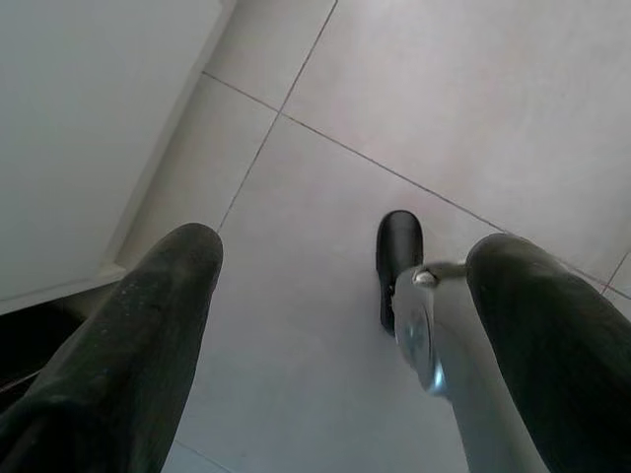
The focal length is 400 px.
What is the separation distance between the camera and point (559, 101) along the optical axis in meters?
0.585

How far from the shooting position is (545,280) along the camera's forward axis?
74 millimetres

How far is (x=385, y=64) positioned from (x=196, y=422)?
25.27 inches

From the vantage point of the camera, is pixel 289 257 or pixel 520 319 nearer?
pixel 520 319

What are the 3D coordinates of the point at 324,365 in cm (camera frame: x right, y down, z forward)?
(0.9, 20.6, 64.0)

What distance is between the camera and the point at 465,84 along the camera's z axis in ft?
1.946

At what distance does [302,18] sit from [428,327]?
1.671 ft

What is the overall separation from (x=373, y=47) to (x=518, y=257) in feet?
1.936

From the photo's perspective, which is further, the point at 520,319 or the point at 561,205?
the point at 561,205

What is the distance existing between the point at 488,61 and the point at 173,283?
64.2 cm

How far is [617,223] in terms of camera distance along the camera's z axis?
59.5cm

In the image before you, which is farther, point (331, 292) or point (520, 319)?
point (331, 292)

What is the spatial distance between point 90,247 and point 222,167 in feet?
0.732

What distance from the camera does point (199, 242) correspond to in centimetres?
9.2

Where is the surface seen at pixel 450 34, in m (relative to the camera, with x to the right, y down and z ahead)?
(0.194, -0.297, 0.590)

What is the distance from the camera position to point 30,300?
1.557 feet

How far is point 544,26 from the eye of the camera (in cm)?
57.8

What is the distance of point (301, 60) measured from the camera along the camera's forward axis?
2.000 ft

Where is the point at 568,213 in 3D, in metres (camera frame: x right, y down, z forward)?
(0.373, -0.033, 0.598)

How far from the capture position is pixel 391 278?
1.940ft

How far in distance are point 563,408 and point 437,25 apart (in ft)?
2.096
